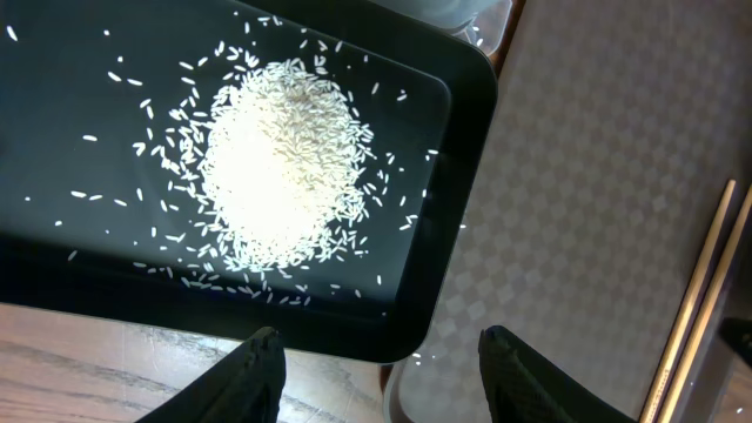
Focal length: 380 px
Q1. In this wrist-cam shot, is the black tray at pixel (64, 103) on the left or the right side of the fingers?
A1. left

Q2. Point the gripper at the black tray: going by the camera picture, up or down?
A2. up

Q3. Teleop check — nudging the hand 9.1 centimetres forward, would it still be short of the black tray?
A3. yes

